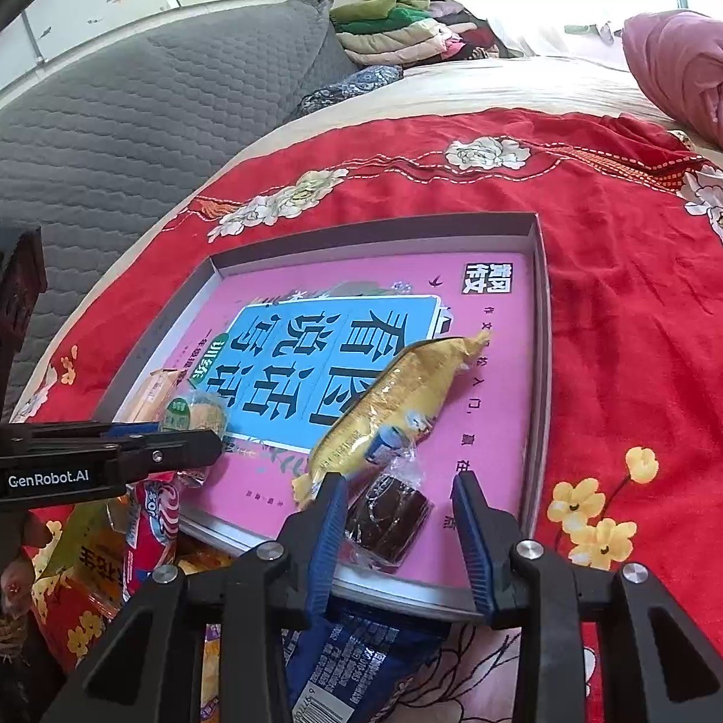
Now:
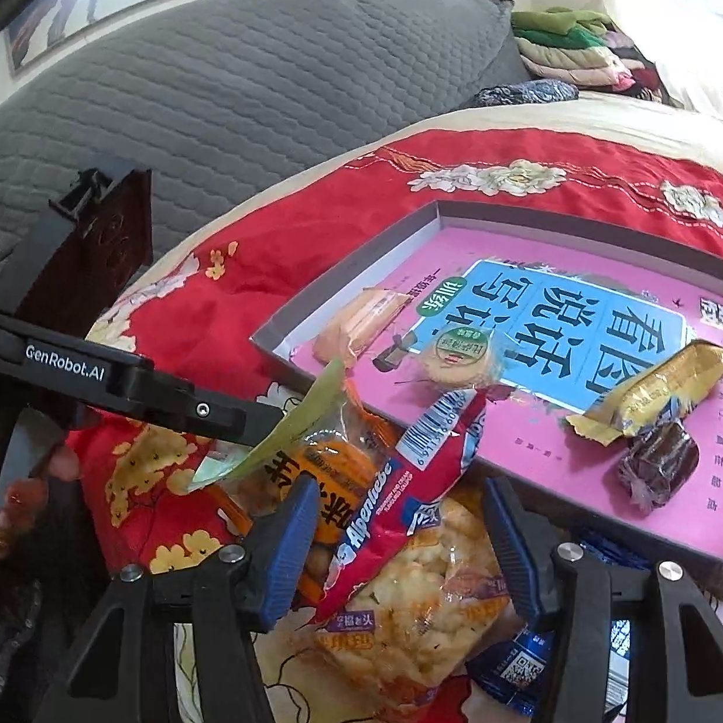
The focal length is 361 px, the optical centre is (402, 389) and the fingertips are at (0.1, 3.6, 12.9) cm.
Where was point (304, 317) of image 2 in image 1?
[112, 415]
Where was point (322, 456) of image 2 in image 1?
[106, 546]
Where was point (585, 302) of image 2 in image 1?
[325, 322]
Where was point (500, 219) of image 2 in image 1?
[262, 255]
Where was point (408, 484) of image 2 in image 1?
[132, 561]
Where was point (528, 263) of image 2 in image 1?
[283, 296]
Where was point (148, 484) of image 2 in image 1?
[52, 585]
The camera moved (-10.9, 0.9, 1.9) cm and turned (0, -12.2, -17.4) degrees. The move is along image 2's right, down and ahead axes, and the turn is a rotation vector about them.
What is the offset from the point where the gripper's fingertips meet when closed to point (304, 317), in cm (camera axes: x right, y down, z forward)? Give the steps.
Same point in image 1: (112, 415)
Lens distortion: too large to triangulate
Depth ≈ 24.6 cm
Right of the camera ≈ -7.0 cm
Down from the camera ≈ -5.1 cm
Offset = (right, down, depth) − fingertips = (-7.0, -5.1, 24.6) − (0.1, 3.6, 12.9) = (-7.1, -8.7, 11.7) cm
Would closing now pinch that exact spot? no
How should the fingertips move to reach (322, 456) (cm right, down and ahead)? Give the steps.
Same point in image 1: (106, 546)
Lens distortion: too large to triangulate
Depth ≈ 13.6 cm
Right of the camera = (x − centre x) × depth ÷ focal length = (322 − 402) × 13.6 ÷ 361 = -3.0 cm
Down from the camera = (y − centre y) × depth ÷ focal length = (456 − 389) × 13.6 ÷ 361 = 2.5 cm
Offset = (right, down, depth) − fingertips = (-3.0, 2.5, 13.6) − (0.1, 3.6, 12.9) = (-3.1, -1.1, 0.7) cm
Would closing now pinch that exact spot? maybe
